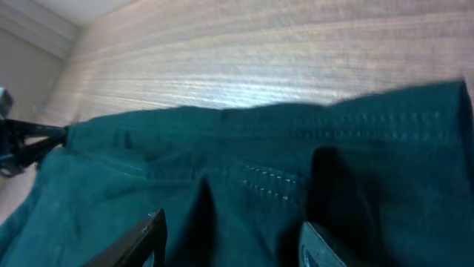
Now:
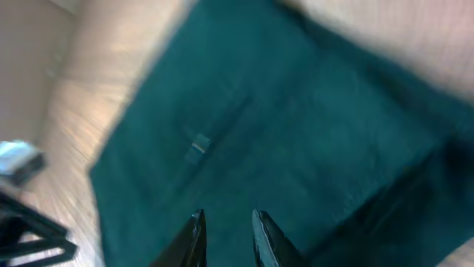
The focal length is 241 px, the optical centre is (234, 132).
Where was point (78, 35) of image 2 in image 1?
[60, 79]
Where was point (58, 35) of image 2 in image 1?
[45, 77]
